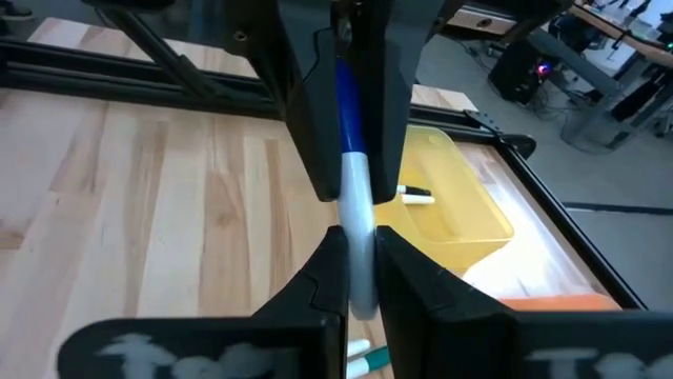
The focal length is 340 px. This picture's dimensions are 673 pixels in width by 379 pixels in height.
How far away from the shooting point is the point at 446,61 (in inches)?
141.33

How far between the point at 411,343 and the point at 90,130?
423 millimetres

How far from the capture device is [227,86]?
18.69 inches

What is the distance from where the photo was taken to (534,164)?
255.6cm

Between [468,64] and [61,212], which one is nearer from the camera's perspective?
[61,212]

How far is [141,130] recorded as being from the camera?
0.39 m

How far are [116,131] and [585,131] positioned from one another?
149.94 inches

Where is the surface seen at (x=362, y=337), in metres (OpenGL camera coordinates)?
(0.025, -0.130, -0.298)

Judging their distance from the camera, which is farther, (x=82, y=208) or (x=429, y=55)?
(x=429, y=55)

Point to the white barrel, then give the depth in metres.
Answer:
(359, 276), 0.097 metres

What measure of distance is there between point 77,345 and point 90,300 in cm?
27.8

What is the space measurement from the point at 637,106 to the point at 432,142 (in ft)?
12.25

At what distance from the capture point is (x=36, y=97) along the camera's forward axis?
38.1cm

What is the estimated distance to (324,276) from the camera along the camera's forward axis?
0.237 ft

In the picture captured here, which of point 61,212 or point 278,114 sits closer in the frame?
point 61,212

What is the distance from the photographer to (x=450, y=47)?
3.96m

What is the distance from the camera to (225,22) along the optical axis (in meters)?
0.12

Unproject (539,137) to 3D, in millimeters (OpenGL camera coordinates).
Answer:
(1779, 436, -2927)
